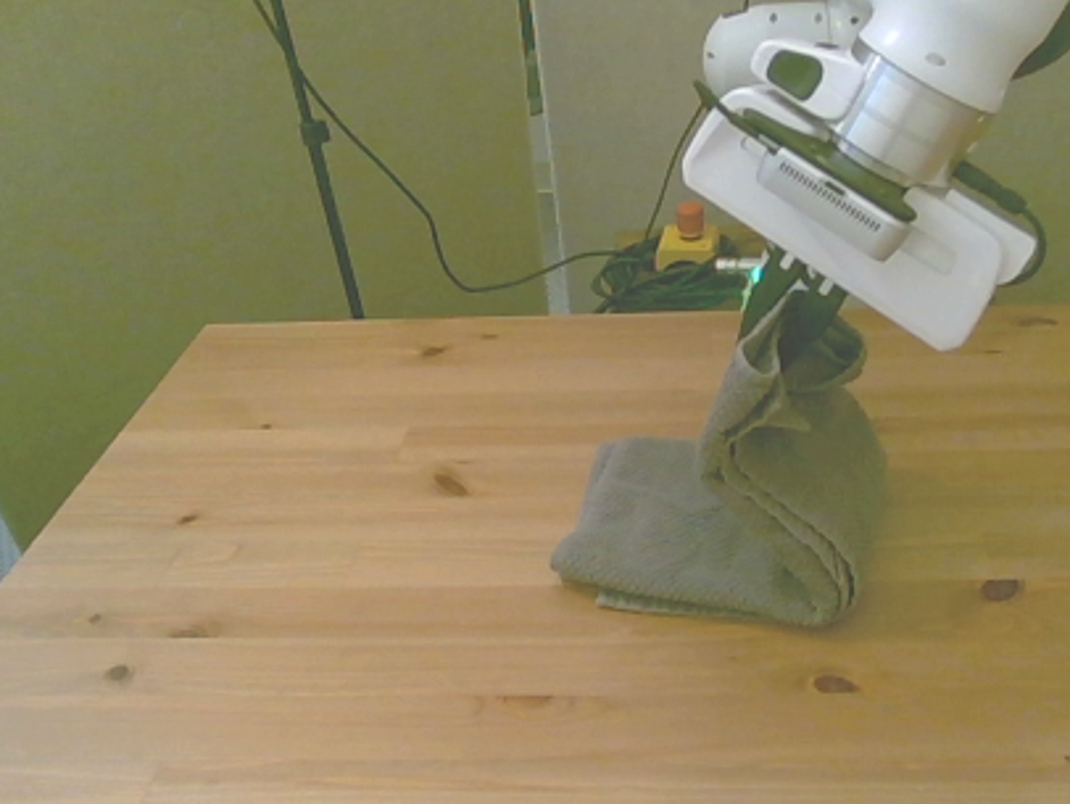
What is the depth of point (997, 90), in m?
0.545
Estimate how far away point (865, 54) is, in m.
0.548
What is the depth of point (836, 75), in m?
0.555
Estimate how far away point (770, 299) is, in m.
0.638
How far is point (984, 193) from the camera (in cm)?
57.2
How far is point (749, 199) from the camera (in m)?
0.616
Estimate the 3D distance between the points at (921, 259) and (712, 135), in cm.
14.1
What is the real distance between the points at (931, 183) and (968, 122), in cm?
3.7
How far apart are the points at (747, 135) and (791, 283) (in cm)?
9.2
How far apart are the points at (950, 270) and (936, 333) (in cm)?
3.7
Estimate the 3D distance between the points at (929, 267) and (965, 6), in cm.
14.1
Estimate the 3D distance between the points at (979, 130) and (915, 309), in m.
0.104
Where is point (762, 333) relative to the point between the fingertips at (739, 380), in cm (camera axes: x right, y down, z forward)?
1.3, -2.9, -2.9
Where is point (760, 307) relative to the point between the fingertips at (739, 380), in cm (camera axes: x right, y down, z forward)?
1.1, -4.5, -3.4
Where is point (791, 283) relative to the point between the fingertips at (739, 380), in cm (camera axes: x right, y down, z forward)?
2.9, -5.9, -4.7
